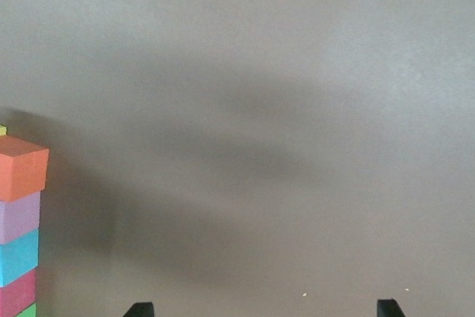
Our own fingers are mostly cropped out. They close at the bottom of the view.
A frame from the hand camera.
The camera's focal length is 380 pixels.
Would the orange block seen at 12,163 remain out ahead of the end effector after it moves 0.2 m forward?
yep
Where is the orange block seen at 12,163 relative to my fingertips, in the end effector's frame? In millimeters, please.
left 315 mm, then up 32 mm, then forward 282 mm
